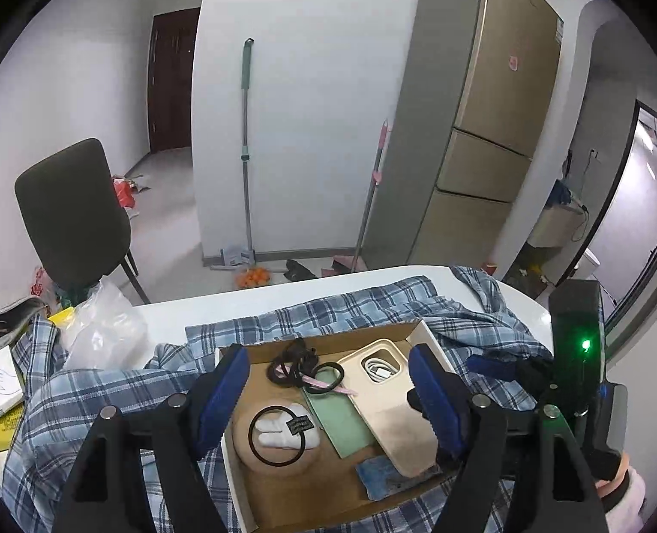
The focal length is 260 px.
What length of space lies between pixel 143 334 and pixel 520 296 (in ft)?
2.195

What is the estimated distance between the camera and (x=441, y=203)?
37.28 inches

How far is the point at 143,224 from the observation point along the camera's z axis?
1671 millimetres

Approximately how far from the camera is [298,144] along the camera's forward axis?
112.1 centimetres

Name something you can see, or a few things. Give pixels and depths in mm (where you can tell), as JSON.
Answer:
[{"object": "green case", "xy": [339, 417], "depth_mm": 230}, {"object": "black hair tie", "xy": [279, 436]}]

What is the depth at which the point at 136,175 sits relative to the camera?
7.712 ft

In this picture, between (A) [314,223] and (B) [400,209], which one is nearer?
(B) [400,209]

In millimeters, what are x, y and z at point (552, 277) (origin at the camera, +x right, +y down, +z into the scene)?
(2193, 76, 1890)

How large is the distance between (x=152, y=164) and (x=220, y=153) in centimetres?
251.3

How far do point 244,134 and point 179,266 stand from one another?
875mm

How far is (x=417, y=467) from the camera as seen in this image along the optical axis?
0.167 metres

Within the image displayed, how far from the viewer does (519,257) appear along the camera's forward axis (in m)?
2.108

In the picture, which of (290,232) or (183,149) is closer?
(290,232)

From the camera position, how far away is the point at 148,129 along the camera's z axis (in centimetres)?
268.6

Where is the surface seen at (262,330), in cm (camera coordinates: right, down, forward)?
(-8.1, 7.8, 30.8)

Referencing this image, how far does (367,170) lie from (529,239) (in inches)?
49.02

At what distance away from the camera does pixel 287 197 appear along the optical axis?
1.283 m

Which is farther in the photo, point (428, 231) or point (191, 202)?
point (191, 202)
